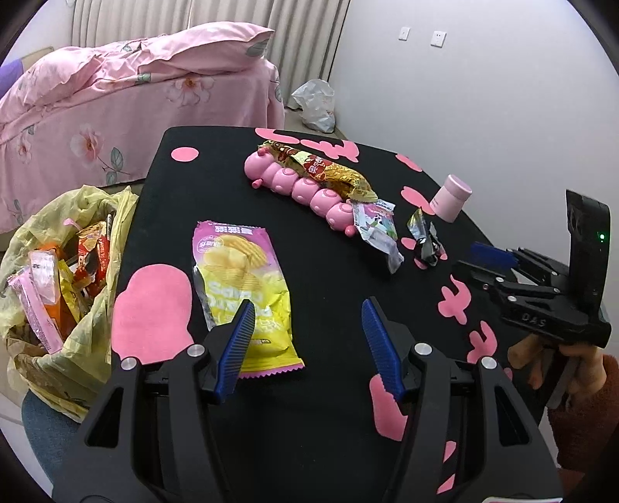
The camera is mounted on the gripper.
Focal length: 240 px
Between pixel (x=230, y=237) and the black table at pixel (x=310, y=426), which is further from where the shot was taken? Pixel (x=230, y=237)
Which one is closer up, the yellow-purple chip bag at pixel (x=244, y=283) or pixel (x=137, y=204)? The yellow-purple chip bag at pixel (x=244, y=283)
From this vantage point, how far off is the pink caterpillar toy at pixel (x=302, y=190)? 238 millimetres
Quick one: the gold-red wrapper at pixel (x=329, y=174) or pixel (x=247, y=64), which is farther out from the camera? Pixel (x=247, y=64)
